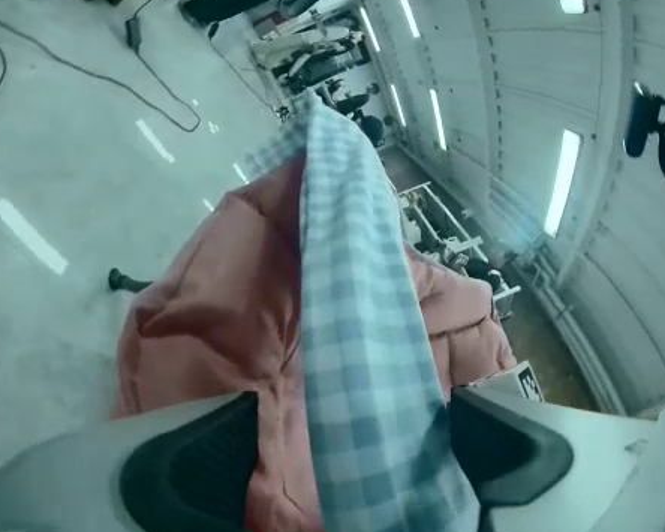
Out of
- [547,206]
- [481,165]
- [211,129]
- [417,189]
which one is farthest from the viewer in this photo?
[417,189]

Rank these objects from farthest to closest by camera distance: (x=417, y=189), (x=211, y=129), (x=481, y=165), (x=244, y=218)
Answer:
(x=417, y=189) > (x=481, y=165) > (x=211, y=129) > (x=244, y=218)

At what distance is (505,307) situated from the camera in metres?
2.481

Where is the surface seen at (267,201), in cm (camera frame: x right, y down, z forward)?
(-6.3, -6.2, 21.3)

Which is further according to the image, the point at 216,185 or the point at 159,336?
the point at 216,185

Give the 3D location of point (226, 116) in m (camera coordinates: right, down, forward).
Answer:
(-0.673, -0.941, 1.245)

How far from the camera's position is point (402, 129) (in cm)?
476.2

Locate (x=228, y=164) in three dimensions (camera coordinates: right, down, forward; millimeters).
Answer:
(-544, -530, 1095)

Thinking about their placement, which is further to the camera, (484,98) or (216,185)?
(484,98)

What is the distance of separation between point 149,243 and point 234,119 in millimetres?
1212

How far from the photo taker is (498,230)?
3.198 m

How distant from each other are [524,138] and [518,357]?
284.7 centimetres

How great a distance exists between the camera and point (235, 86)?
1538 millimetres

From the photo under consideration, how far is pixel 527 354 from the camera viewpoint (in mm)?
2149

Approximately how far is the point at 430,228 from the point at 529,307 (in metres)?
1.899

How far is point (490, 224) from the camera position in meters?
3.396

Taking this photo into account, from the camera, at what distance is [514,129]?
226.1cm

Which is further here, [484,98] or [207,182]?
[484,98]

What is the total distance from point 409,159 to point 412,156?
15.3cm

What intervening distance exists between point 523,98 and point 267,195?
3.428 metres

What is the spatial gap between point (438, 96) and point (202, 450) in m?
5.227

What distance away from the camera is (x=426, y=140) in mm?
4478

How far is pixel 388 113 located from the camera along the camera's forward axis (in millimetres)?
4833
